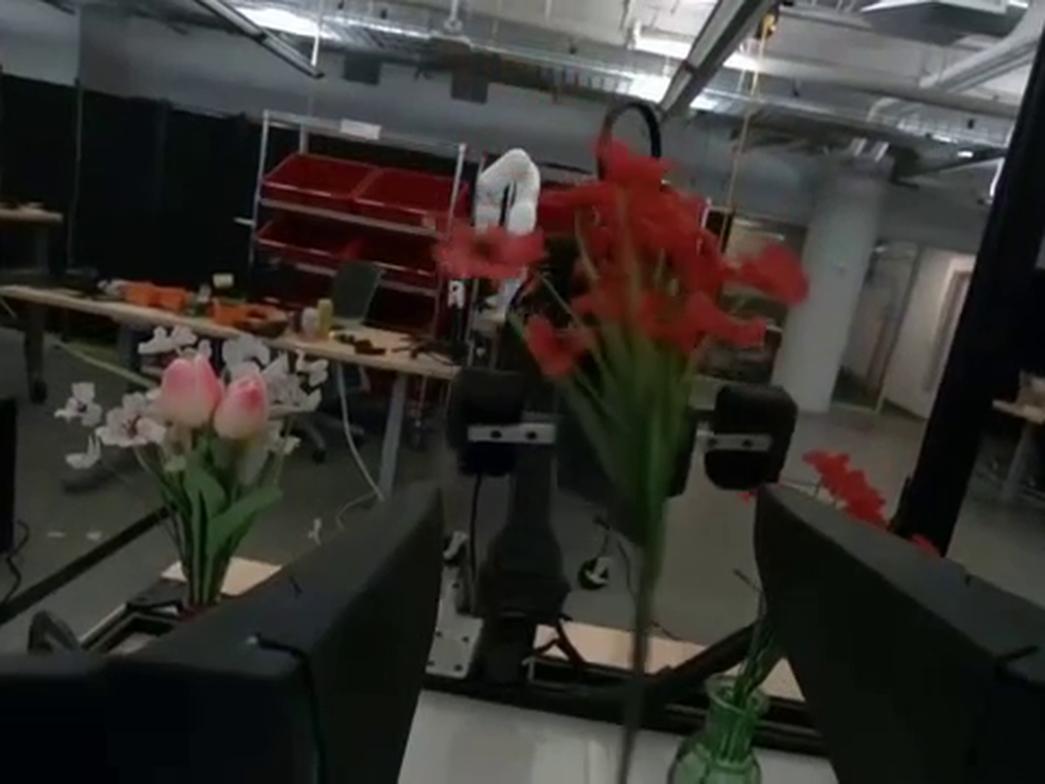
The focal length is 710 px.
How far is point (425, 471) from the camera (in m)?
3.572
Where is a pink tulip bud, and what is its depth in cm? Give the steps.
Location: (194, 390)
Opposite edges: (184, 425), (198, 355)
Size in the image = √((198 - 184)² + (425 - 355)²) = 71 px
Actual size ≈ 4.5 cm
Depth = focal length × actual size / size in the image = 710 × 4.5 / 71 = 45.0 cm
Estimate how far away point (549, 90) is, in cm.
481.6
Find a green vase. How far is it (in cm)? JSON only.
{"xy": [710, 750], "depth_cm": 54.4}
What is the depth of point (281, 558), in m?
2.599
